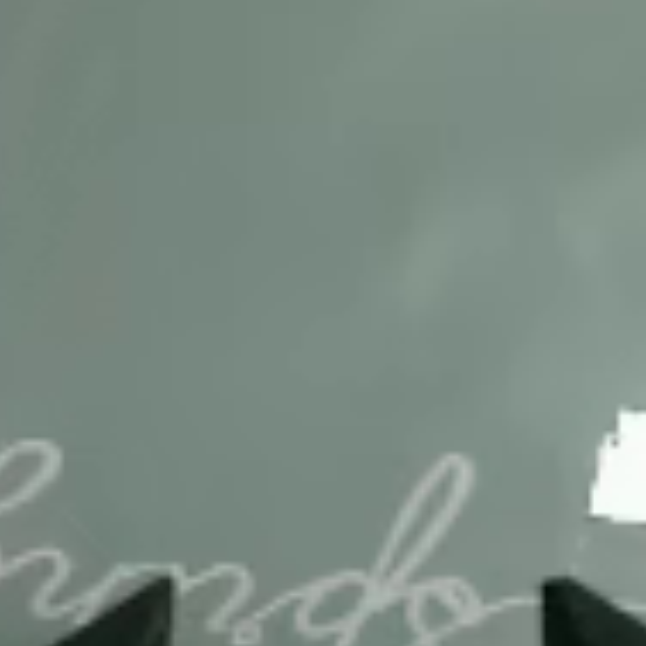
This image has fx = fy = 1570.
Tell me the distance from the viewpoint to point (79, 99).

about 0.224 m

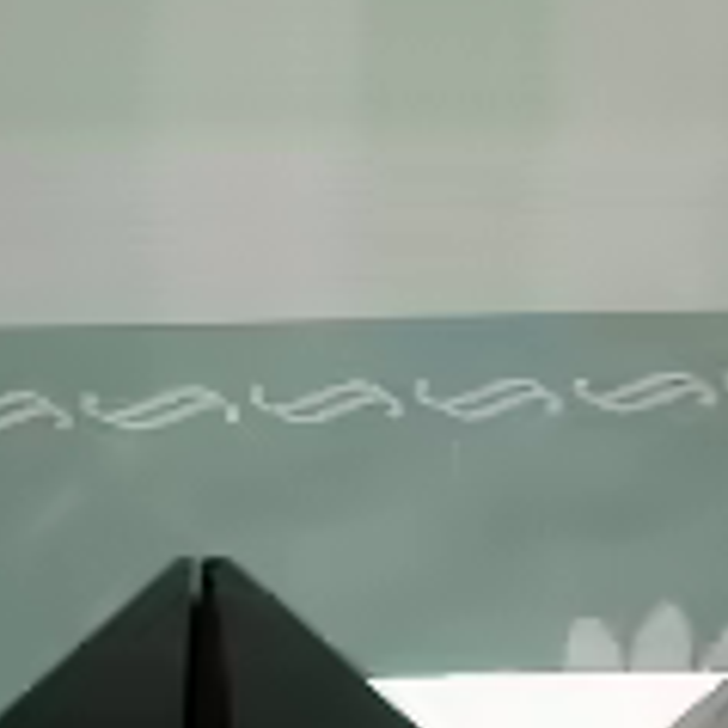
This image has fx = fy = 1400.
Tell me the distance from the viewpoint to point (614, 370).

about 0.326 m

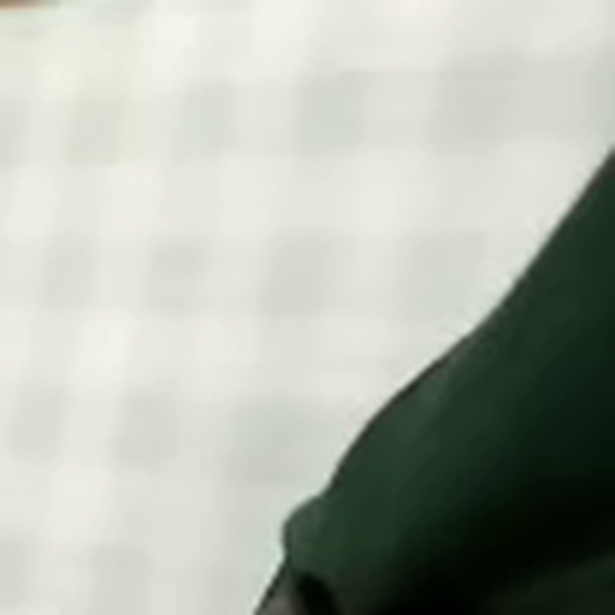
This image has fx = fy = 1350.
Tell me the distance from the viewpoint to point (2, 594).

about 0.717 m

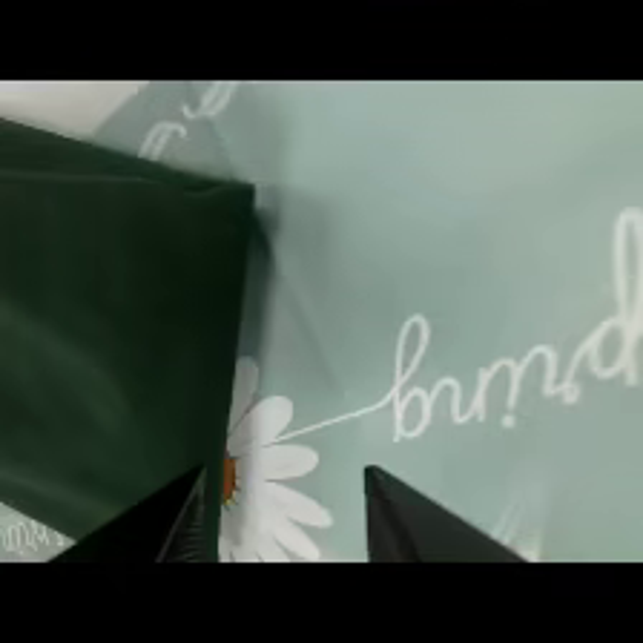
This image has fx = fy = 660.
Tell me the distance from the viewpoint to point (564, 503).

about 0.190 m

